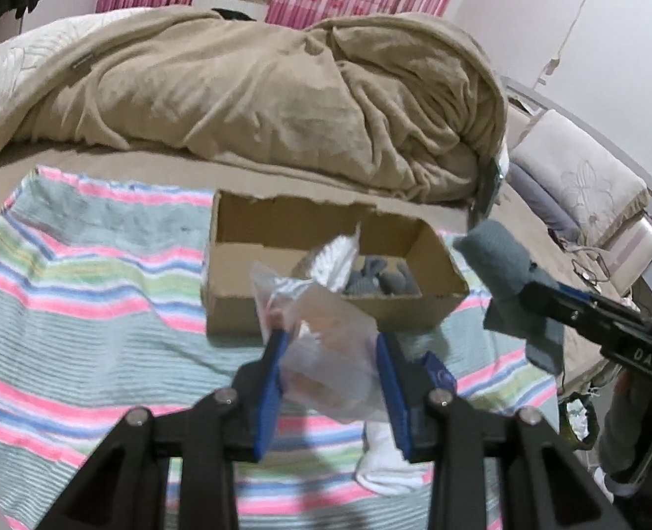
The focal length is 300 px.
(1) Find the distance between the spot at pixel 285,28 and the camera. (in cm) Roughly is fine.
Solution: 58 cm.
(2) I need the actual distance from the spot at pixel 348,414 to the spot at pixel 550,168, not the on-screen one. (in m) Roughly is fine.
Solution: 1.54 m.
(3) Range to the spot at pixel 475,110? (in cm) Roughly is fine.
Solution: 53 cm.
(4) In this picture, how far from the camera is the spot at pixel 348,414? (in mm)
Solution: 109 mm.
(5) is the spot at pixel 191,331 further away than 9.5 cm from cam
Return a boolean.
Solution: True
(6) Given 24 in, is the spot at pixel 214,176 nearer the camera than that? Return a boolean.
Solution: True
